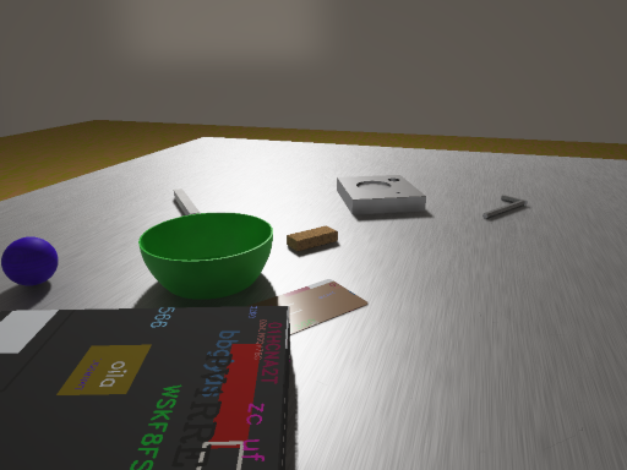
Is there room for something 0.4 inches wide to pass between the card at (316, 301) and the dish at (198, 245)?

yes

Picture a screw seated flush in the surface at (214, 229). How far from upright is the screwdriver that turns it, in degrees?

74°

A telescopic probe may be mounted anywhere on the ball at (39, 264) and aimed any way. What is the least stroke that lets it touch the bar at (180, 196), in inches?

6.3 inches

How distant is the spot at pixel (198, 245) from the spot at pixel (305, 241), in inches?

4.2 inches

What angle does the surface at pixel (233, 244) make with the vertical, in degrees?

29°

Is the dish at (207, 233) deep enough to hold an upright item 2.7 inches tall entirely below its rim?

no

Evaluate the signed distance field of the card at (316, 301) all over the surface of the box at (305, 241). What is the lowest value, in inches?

2.7 inches

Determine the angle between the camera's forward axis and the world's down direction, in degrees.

68°

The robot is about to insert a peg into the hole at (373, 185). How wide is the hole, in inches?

1.9 inches

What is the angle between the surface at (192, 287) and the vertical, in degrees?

25°

